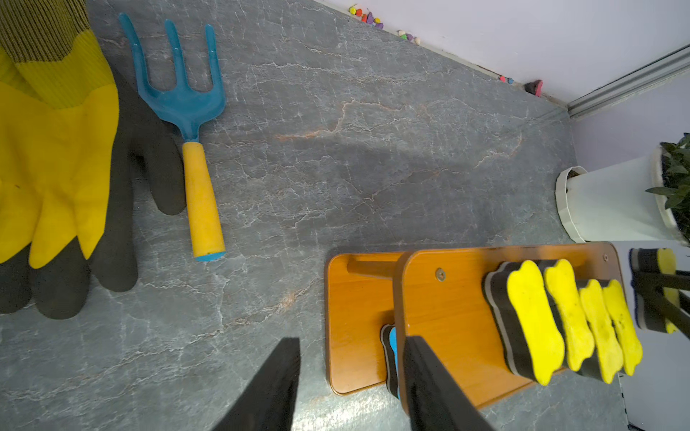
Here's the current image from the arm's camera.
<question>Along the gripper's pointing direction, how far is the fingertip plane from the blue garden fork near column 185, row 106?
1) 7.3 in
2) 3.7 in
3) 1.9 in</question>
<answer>1) 7.3 in</answer>
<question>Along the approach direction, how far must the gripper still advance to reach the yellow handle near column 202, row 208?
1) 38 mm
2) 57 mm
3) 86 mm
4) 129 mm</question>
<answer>4) 129 mm</answer>
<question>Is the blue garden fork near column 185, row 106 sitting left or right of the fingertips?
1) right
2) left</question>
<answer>2) left</answer>
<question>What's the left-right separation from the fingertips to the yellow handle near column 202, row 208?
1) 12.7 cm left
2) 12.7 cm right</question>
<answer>1) 12.7 cm left</answer>
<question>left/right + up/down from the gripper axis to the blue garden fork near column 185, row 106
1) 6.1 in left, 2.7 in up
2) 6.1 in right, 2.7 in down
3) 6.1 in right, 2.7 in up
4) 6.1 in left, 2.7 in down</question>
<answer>1) 6.1 in left, 2.7 in up</answer>
